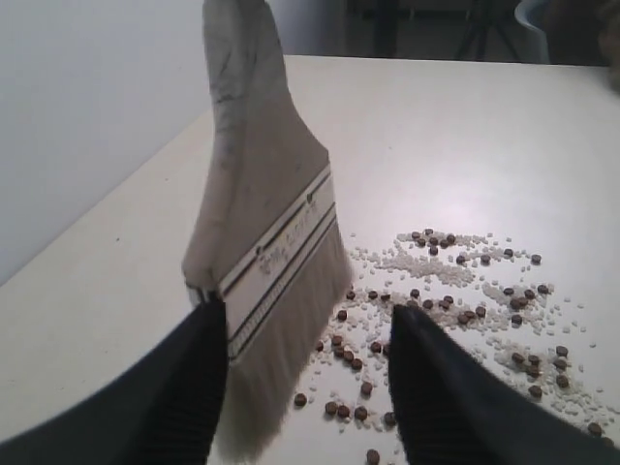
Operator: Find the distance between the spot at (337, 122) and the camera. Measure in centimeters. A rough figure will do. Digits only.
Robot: 67
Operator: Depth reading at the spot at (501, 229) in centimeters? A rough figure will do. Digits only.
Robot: 45
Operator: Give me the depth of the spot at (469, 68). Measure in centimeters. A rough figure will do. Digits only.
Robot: 83
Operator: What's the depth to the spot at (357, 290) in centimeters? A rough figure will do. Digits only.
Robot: 39
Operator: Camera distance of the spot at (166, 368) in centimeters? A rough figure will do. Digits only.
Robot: 8
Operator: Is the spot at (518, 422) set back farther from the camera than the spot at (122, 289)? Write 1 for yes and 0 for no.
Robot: 0
